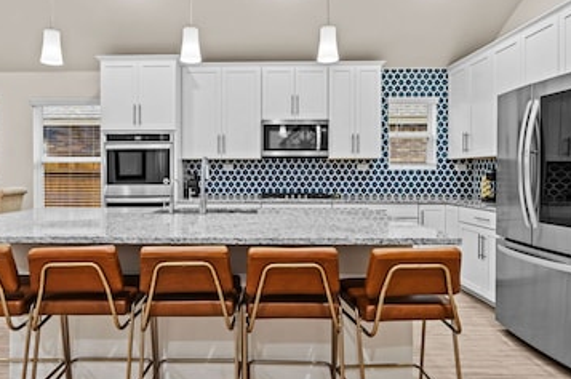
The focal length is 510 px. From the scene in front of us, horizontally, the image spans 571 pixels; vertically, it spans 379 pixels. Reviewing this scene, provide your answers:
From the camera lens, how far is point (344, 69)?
5652 millimetres

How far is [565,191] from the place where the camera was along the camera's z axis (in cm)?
315

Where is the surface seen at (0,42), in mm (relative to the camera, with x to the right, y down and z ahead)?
(-3237, -1671, 5475)

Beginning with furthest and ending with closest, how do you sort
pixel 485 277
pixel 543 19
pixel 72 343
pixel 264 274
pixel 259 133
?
pixel 259 133 → pixel 485 277 → pixel 543 19 → pixel 72 343 → pixel 264 274

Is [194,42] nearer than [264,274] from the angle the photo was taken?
No

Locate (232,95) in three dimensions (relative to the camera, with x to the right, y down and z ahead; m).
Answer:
(-0.60, -1.06, 5.61)

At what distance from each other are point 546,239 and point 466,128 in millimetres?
2436

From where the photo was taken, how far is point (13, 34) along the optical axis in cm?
537

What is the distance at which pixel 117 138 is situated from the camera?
17.6 ft

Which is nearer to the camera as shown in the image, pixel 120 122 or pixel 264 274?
pixel 264 274

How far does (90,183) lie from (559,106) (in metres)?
5.07

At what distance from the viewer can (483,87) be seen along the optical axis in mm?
5132

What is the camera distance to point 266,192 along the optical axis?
598 centimetres

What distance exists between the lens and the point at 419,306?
7.18 ft

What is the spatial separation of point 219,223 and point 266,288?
705 millimetres

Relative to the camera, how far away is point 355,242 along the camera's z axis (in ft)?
7.52

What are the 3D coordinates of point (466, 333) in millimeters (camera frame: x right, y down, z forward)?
(1336, 1068, 3997)

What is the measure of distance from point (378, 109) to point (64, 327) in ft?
13.6

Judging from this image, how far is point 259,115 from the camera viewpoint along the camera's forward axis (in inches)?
221

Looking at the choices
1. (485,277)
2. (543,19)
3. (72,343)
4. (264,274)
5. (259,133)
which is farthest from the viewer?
(259,133)

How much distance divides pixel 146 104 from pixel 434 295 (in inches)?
159

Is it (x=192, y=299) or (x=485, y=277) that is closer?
(x=192, y=299)

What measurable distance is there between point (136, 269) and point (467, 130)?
4004mm
